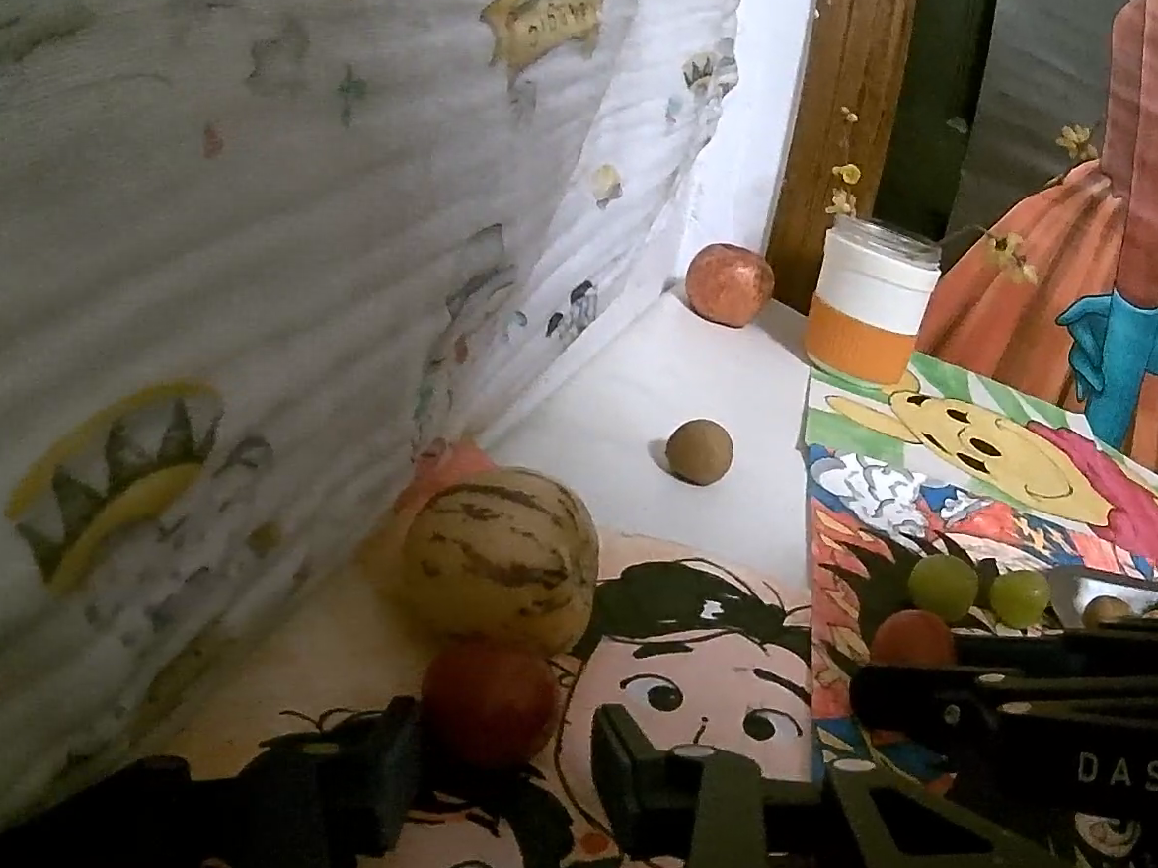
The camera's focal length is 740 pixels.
To grasp the dark red fruit at (493, 702), what opening width is needed?
[a] 0.030 meters
[b] 0.009 meters
[c] 0.005 meters
[d] 0.016 meters
a
Which one is closer up, the printed cloth at (108, 256) or the dark red fruit at (493, 702)?
[a] the printed cloth
[b] the dark red fruit
a
